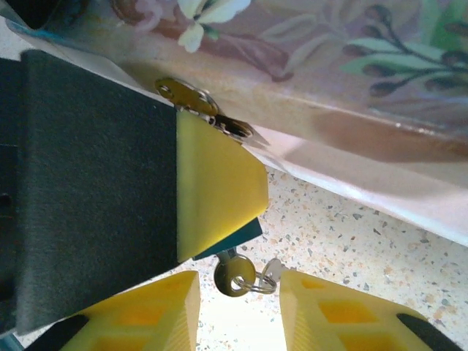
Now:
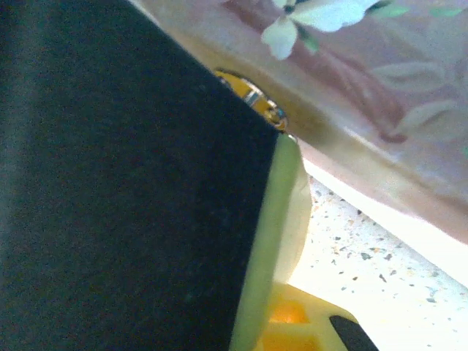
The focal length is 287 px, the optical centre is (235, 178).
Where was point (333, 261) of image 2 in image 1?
[330, 228]
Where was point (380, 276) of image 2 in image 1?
[374, 230]
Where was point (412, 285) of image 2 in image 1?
[404, 231]
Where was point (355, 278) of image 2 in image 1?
[353, 238]
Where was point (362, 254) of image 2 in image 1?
[353, 215]
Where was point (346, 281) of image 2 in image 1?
[346, 242]
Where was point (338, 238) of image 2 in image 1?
[330, 207]
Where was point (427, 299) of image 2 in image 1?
[421, 240]
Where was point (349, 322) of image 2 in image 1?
on the gripper
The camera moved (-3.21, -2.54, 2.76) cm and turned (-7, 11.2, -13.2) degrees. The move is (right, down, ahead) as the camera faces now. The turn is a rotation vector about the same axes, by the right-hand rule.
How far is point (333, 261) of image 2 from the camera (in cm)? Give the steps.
In image 1: (330, 228)
Lens distortion: small
Without the rotation = (330, 228) rotated by (7, -11.2, 13.2) degrees = (261, 204)
Shift in x = 261 - 333 = -72 px
Pixels from centre = 261 - 235 = 26 px
Depth = (focal length * move right - pixels from centre * move ahead) / shift = (287 * (-3.21) - 26 * 2.76) / (-72) = (-921.27 - 71.76) / (-72) = -993.03 / (-72) = 13.8 cm
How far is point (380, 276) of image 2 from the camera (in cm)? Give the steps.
In image 1: (374, 230)
Lens distortion: small
Without the rotation = (374, 230) rotated by (7, -11.2, 13.2) degrees = (298, 214)
Shift in x = 298 - 380 = -82 px
Pixels from centre = 298 - 235 = 63 px
Depth = (focal length * move right - pixels from centre * move ahead) / shift = (287 * (-3.21) - 63 * 2.76) / (-82) = (-921.27 - 173.88) / (-82) = -1095.15 / (-82) = 13.4 cm
